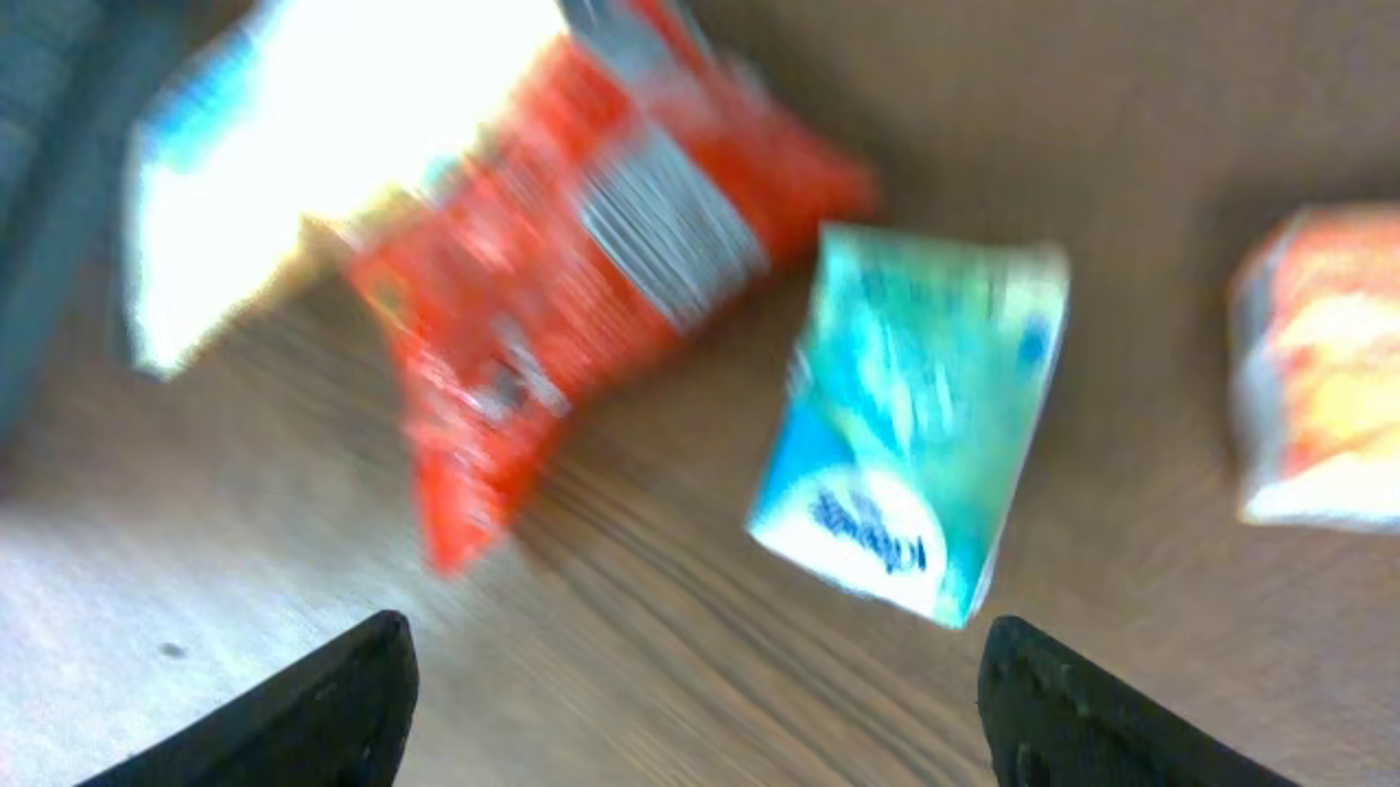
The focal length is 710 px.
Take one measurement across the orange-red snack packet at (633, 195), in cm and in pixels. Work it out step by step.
Actual size ≈ 13.5 cm
Edge pixels: (407, 398), (756, 86)
Size in the image = √((756 − 407)² + (398 − 86)²) = 468 px
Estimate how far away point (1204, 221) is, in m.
0.156
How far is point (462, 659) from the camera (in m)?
0.223
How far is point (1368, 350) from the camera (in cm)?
11.7
